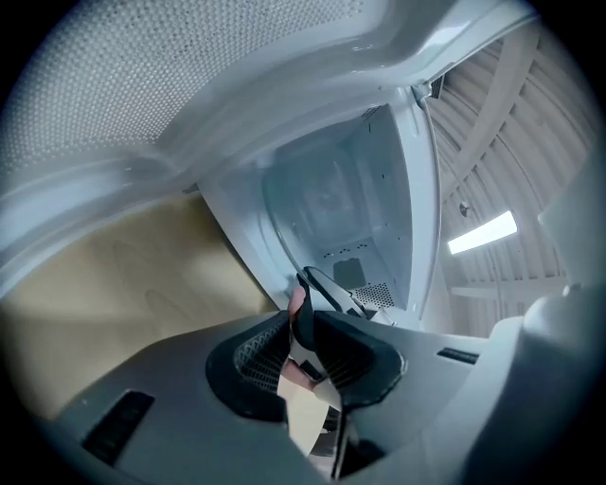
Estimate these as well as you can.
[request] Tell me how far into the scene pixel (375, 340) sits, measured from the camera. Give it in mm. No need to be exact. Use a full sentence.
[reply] In camera coordinates, pixel (375, 340) has a depth of 56 millimeters.
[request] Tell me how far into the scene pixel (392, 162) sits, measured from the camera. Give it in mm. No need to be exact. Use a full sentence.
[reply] In camera coordinates, pixel (392, 162) has a depth of 119 millimeters.
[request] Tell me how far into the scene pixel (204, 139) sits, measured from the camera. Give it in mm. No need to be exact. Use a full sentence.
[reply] In camera coordinates, pixel (204, 139) has a depth of 67 millimeters.
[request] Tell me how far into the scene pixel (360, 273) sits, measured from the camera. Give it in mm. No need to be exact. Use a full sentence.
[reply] In camera coordinates, pixel (360, 273) has a depth of 316 millimeters.
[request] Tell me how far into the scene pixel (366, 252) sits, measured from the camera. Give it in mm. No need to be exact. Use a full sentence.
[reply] In camera coordinates, pixel (366, 252) has a depth of 366 millimeters.
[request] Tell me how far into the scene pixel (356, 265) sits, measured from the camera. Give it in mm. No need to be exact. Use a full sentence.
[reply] In camera coordinates, pixel (356, 265) has a depth of 343 millimeters.
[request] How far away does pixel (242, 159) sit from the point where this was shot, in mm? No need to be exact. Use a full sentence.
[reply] Along the camera's viewing axis, pixel (242, 159) is 114 millimeters out.
